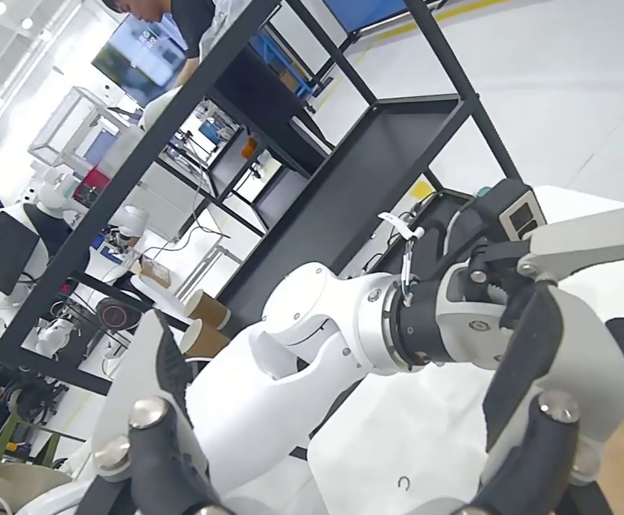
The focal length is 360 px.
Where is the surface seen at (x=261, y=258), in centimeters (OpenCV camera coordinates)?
(-11.7, 1.4, 85.3)

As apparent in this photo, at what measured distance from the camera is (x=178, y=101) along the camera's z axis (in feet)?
1.602

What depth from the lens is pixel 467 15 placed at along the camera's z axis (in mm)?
2398

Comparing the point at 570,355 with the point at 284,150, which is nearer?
the point at 570,355

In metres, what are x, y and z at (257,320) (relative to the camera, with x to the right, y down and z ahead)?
(-0.105, 0.128, 0.701)

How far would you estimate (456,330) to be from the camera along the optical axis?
0.648ft

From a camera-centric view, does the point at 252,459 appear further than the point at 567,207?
No

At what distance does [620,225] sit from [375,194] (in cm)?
53.9

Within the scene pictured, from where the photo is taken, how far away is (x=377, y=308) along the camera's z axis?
239 millimetres

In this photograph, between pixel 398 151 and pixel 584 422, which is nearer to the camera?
pixel 584 422

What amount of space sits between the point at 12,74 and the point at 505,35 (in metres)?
4.950

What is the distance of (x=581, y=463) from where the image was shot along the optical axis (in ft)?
0.216

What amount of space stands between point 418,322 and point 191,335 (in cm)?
58.9

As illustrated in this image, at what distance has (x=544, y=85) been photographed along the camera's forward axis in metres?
1.463

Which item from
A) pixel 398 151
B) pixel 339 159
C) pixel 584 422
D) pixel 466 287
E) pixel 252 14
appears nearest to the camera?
pixel 584 422

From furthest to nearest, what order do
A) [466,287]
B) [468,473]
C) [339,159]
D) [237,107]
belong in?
1. [237,107]
2. [339,159]
3. [468,473]
4. [466,287]

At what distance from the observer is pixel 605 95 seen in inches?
47.09

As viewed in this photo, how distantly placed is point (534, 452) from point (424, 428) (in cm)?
45.2

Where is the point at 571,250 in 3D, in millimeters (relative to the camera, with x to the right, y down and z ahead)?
(106, -2, 135)

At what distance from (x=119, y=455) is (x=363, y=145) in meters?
0.813

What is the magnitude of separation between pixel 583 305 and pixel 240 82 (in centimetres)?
146.7

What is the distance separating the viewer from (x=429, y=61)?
2.363 m

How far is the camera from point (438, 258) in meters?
0.223
